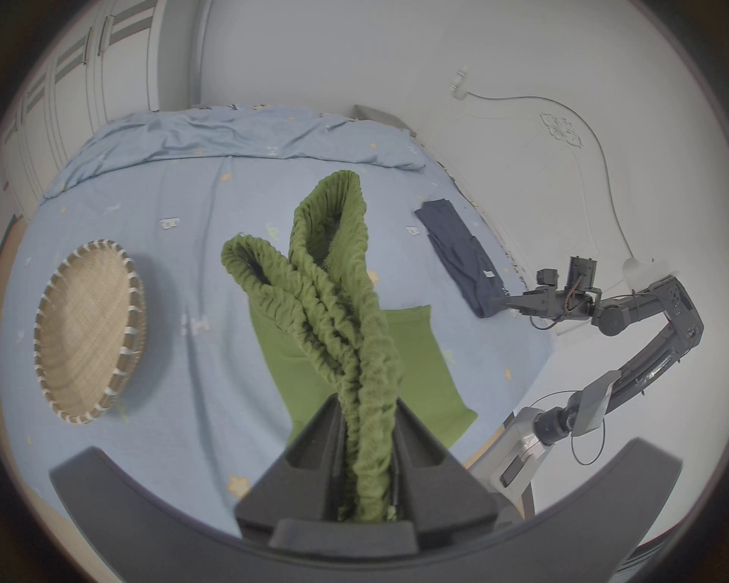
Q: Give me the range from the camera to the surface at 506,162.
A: About 67.8 cm.
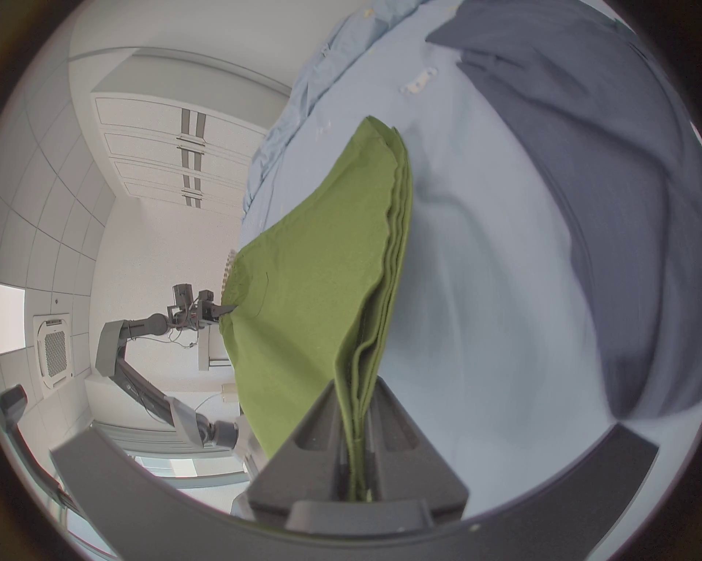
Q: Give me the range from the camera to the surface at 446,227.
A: About 11.4 cm.
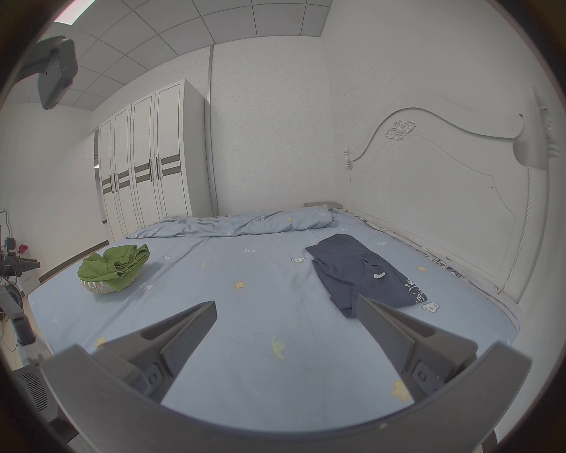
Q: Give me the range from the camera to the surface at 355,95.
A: About 91.3 cm.
